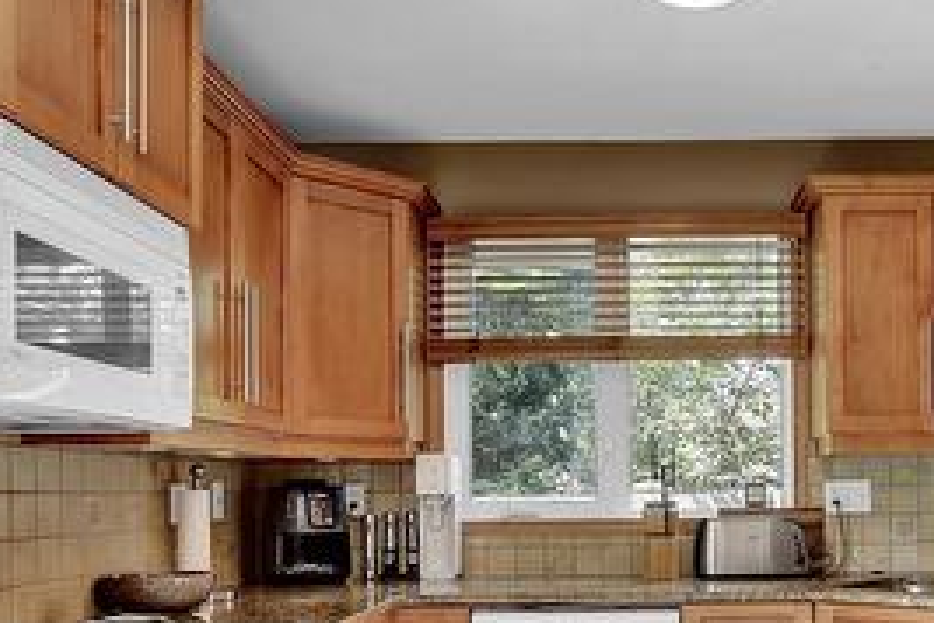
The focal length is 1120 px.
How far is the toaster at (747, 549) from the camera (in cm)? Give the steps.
Endpoints: (696, 548), (810, 548)
Physical span ≈ 37.3 cm
Span in pixels = 810 - 696 = 114 px
Depth = focal length × physical span / span in pixels = 1120 × 37.3 / 114 = 366.5 cm
